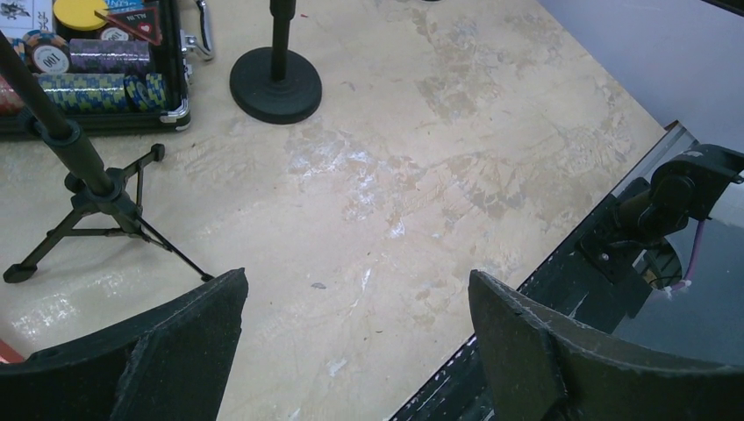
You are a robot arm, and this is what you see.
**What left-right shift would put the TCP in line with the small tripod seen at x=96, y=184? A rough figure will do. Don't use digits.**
eighteen centimetres to the left

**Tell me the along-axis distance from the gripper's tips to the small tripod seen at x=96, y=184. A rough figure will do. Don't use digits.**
ten centimetres

